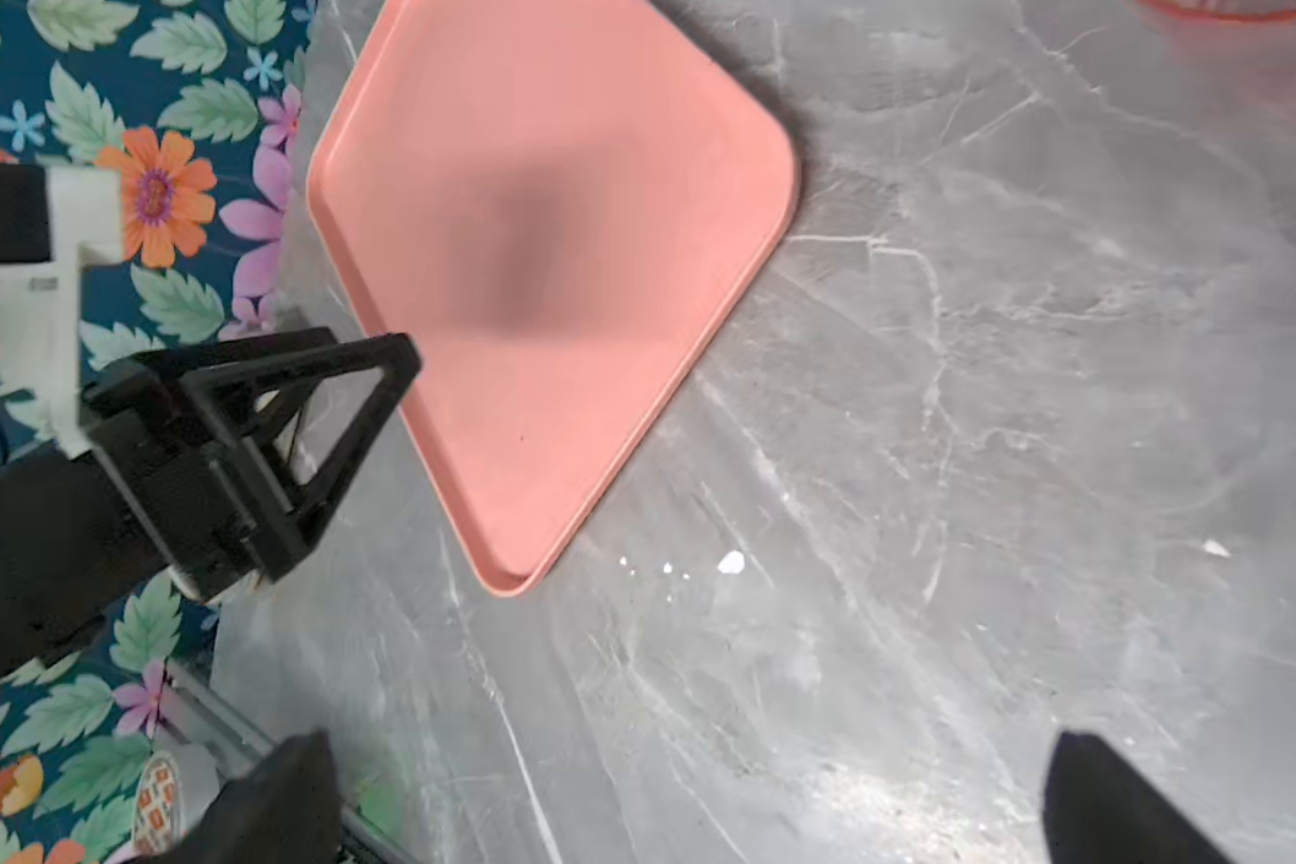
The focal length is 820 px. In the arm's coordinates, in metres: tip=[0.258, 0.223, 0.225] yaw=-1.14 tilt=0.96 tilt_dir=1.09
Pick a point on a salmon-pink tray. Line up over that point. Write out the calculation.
Salmon-pink tray: at (553, 174)
Where the gripper would land: (1131, 630)
Offset right in the picture ≈ -0.262 m
Offset up in the picture ≈ 0.206 m
Picture right, in the arm's axes = (cos(yaw), sin(yaw)) = (cos(-1.14), sin(-1.14)) = (0.418, -0.909)
Picture up, in the arm's axes = (-sin(yaw), cos(yaw)) = (0.909, 0.418)
Move = offset right × picture right + offset up × picture up = -0.262 × (0.418, -0.909) + 0.206 × (0.909, 0.418) = (0.078, 0.324) m
Target = tip + move = (0.258, 0.223) + (0.078, 0.324) = (0.336, 0.547) m
Length of the move = √(0.078² + 0.324²) = 0.333 m
Lined up to begin with (within 0.02 m)? 0.333 ≥ 0.02, so no
